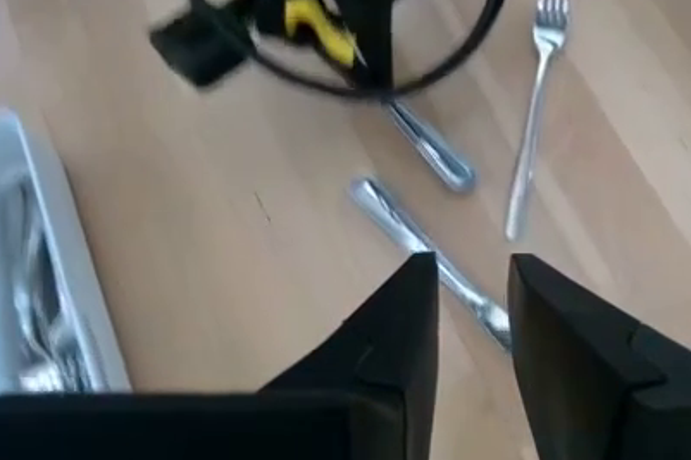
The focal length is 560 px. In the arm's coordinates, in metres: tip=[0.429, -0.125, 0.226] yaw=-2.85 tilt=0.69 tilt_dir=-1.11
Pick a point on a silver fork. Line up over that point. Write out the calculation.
Silver fork: at (533, 99)
Going straight down, the gripper lands at: (490, 347)
Error right in the image ≈ 0.033 m
Error up in the image ≈ 0.151 m
Image right, in the arm's axes = (cos(yaw), sin(yaw)) = (cos(-2.85), sin(-2.85)) = (-0.958, -0.287)
Image up, in the arm's axes = (-sin(yaw), cos(yaw)) = (0.287, -0.958)
Move = error right × image right + error up × image up = 0.033 × (-0.958, -0.287) + 0.151 × (0.287, -0.958) = (0.012, -0.154) m
Target = tip + move = (0.429, -0.125) + (0.012, -0.154) = (0.441, -0.279) m
Length of the move = √(0.012² + (-0.154)²) = 0.154 m
Lined up already (within 0.02 m)? 0.154 ≥ 0.02, so no
